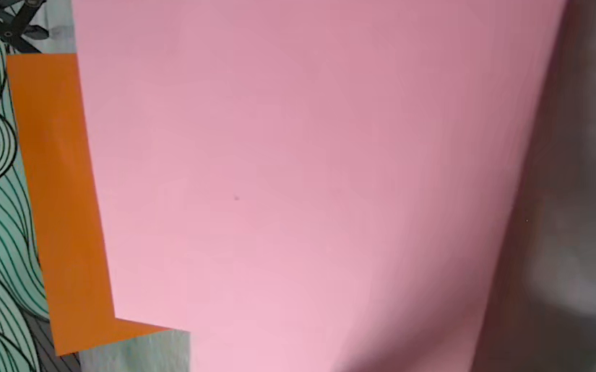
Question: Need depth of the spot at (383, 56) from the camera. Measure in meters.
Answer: 0.084

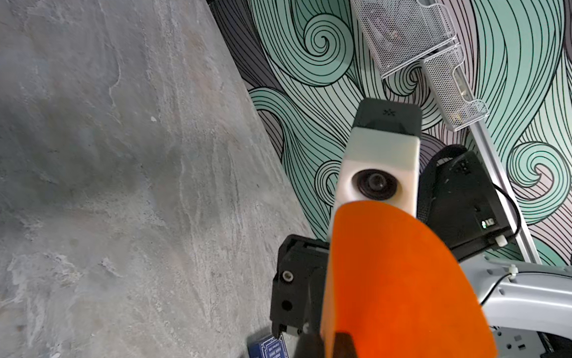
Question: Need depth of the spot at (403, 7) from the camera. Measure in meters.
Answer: 0.588

